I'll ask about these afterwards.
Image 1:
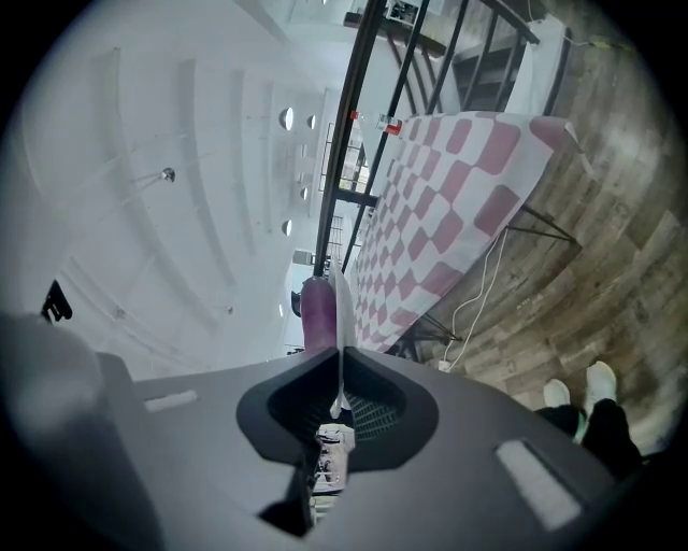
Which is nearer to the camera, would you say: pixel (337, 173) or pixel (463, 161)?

pixel (463, 161)

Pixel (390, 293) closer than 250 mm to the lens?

nope

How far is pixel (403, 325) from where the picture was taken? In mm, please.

504 mm

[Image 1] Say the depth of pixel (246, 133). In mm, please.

3114 mm

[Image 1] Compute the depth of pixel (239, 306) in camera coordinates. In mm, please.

4229 mm

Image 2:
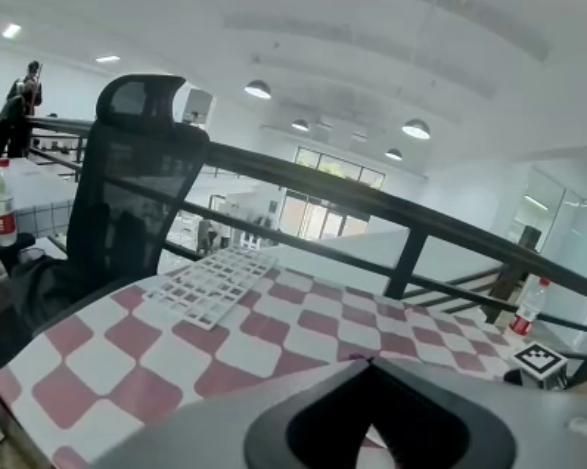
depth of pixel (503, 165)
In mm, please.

2467 mm

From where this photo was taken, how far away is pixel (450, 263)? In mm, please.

1934 mm

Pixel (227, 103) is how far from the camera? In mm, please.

5641 mm

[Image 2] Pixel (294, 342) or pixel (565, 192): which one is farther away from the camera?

pixel (565, 192)

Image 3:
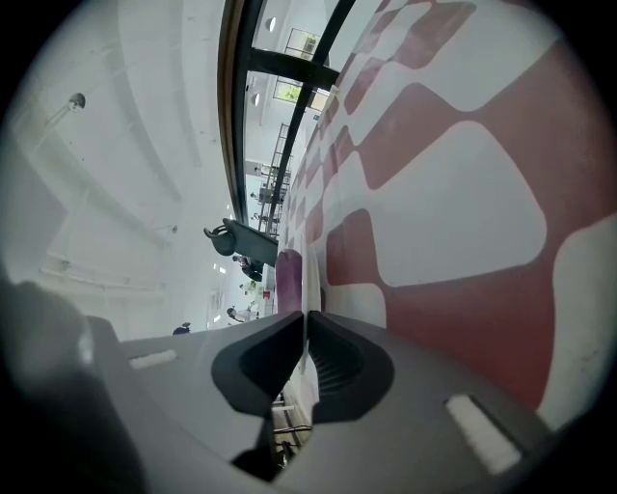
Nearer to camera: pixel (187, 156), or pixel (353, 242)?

pixel (353, 242)

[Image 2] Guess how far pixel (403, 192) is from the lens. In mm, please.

5515 mm

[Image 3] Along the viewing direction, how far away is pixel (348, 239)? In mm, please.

144 mm

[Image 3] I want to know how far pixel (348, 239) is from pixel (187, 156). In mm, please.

4973 mm

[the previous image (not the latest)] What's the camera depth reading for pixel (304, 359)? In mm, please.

353 mm

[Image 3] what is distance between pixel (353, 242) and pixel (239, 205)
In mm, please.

848 mm

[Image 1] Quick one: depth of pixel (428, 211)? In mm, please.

380 mm

